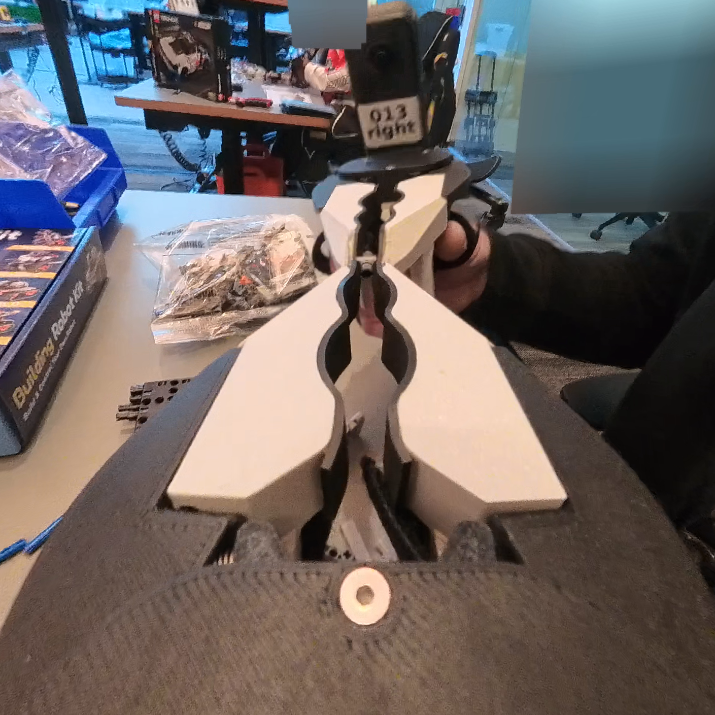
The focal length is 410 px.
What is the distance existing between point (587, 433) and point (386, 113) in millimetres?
243

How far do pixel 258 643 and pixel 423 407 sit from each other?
0.148 feet

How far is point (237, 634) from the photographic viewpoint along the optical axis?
0.050 meters

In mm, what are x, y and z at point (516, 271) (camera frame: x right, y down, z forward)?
(129, -71, 319)

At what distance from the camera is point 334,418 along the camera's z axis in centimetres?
7.9

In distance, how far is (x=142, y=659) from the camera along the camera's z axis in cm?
4.9

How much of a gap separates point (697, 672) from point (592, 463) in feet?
0.090

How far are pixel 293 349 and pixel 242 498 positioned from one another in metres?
0.037

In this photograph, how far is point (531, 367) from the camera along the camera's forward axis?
4.998 ft

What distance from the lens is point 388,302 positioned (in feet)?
0.364

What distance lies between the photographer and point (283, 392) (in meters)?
0.085

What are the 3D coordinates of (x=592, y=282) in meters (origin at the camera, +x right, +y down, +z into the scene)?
(0.212, -0.070, 0.355)

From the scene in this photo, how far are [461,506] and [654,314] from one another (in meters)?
0.395

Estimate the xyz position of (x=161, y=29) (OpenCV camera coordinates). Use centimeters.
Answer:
(-74.6, -126.0, 144.7)

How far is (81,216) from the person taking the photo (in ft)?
1.396

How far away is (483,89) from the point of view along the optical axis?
3.751 meters

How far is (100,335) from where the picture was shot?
36.9 centimetres
